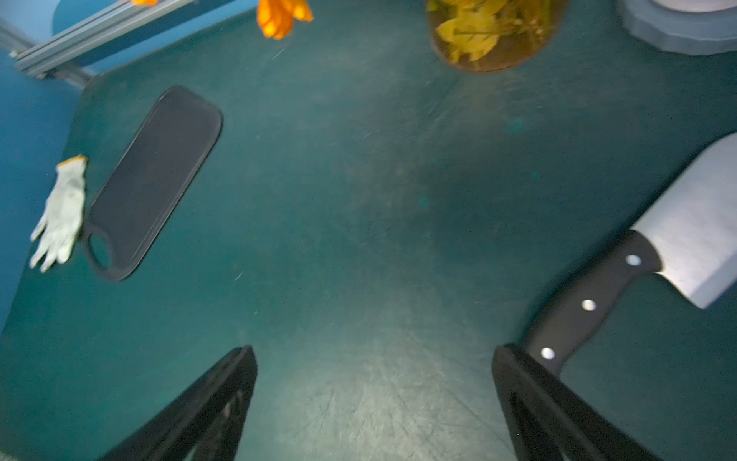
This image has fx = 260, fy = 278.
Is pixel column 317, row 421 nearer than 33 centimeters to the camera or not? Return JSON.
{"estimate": true}
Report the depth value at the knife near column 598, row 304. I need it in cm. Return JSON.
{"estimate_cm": 20.7}
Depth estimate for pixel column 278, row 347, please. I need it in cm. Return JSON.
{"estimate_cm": 29.3}
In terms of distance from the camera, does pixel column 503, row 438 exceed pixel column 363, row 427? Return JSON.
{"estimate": false}
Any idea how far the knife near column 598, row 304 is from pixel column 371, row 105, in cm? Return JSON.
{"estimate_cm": 30.3}
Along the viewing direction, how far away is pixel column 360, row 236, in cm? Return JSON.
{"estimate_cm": 29.5}
